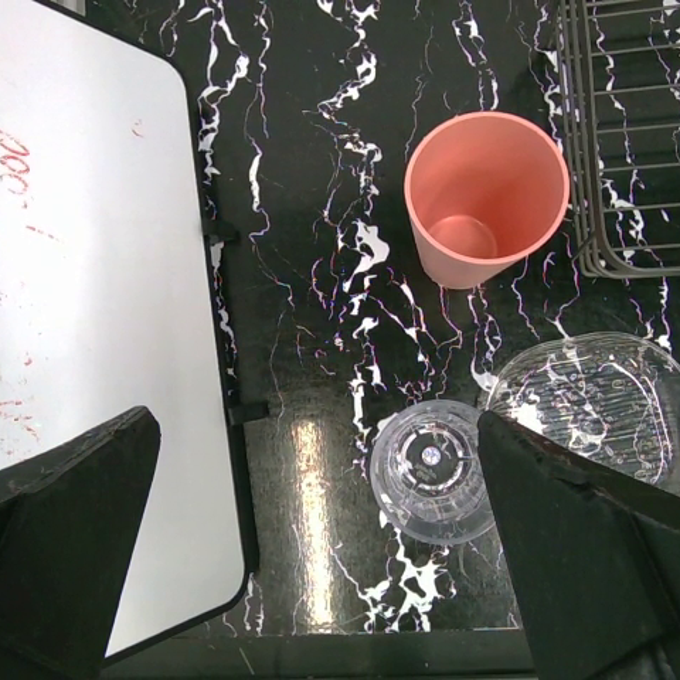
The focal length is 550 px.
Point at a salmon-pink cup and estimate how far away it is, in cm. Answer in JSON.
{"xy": [486, 187], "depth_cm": 37.4}
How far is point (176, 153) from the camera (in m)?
0.42
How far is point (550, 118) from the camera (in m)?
0.43
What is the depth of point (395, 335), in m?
0.42
